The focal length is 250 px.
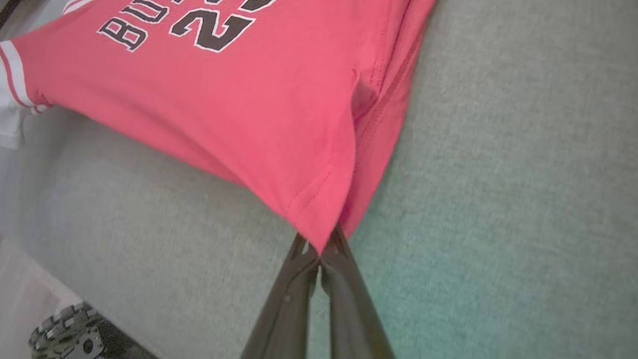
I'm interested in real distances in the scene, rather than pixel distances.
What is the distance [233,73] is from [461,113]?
0.142 metres

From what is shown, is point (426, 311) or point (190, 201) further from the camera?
point (190, 201)

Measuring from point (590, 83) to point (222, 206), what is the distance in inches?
8.90

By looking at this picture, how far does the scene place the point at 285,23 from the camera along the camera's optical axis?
0.187m

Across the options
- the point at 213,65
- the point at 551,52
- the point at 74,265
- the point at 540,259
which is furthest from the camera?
the point at 74,265

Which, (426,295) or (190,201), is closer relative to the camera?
(426,295)

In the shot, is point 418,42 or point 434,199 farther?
point 418,42

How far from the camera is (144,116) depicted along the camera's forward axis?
6.86 inches

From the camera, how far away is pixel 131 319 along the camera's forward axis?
182mm

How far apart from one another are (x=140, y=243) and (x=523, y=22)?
300 millimetres

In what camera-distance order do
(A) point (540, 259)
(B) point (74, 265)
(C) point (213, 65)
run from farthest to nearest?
(B) point (74, 265) > (C) point (213, 65) > (A) point (540, 259)

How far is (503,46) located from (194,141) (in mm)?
192

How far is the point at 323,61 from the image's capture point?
0.162 metres

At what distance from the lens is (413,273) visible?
0.128 m

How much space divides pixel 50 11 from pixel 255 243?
525 millimetres

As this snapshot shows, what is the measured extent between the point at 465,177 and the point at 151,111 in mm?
198

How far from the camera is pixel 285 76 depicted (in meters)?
0.161

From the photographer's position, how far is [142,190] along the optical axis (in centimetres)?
19.8

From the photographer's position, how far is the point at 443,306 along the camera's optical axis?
121mm

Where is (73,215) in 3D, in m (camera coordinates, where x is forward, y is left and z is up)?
(0.222, 0.228, -0.033)

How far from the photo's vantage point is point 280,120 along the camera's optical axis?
0.143 m

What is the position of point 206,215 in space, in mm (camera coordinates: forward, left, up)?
(174, 79, -25)

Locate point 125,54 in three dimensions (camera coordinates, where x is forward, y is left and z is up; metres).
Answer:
(0.205, 0.156, 0.101)
